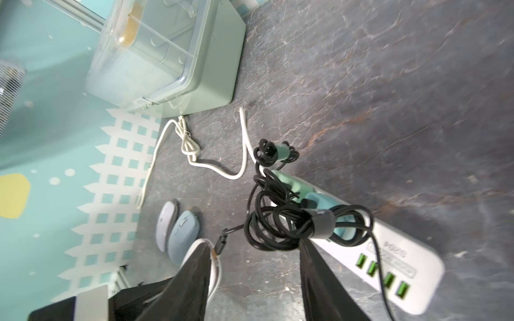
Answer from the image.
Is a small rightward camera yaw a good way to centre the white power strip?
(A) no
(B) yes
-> B
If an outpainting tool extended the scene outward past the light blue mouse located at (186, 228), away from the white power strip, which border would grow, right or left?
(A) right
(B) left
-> B
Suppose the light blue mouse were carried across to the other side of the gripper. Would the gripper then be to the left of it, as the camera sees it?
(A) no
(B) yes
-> B
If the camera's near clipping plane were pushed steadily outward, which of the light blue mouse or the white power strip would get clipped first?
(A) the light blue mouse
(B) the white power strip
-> B
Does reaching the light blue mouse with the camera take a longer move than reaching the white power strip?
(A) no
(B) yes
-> B
